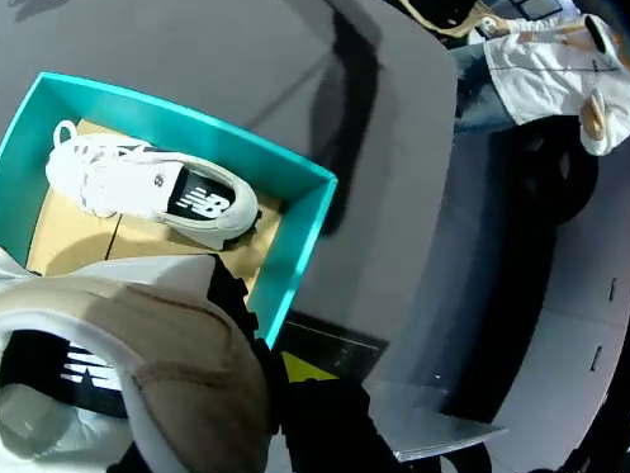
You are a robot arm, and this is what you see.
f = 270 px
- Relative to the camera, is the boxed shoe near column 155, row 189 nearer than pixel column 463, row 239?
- yes
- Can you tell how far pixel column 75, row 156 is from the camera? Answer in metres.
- 0.209 m
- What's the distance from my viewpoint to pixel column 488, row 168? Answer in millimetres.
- 1786 mm
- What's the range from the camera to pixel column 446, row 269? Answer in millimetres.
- 1570 mm
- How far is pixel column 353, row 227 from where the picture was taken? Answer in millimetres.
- 426 mm
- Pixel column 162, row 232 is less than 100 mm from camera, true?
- no
